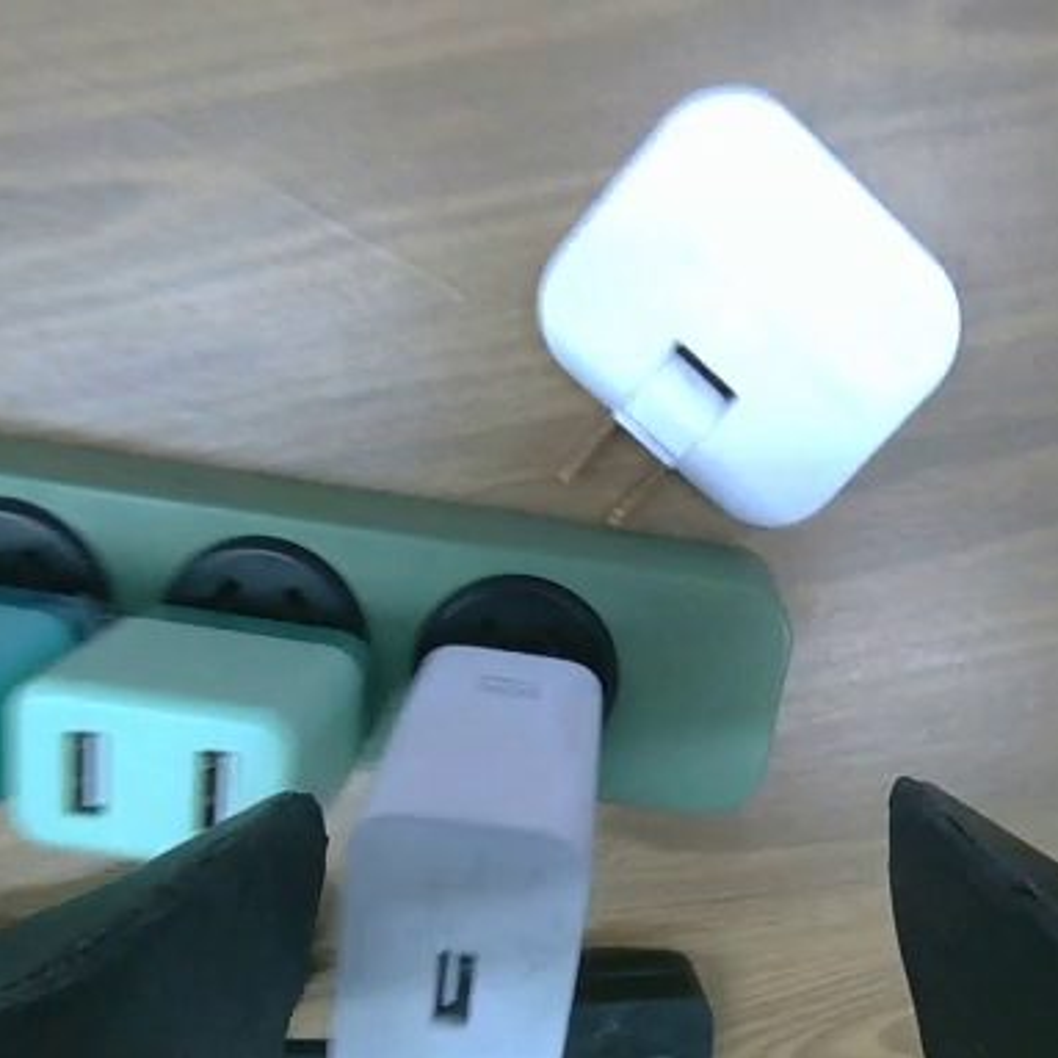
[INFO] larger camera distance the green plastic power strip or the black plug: black plug
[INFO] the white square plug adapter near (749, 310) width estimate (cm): 6.5
